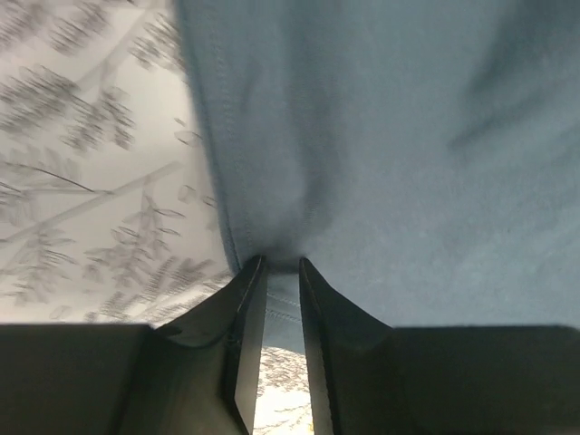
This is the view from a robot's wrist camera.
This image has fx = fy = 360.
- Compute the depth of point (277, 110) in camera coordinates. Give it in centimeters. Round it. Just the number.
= 12
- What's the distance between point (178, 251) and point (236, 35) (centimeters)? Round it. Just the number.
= 8
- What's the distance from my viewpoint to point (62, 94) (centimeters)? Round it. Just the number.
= 10
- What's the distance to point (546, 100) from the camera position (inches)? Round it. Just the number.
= 5
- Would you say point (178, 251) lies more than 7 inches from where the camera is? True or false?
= False.
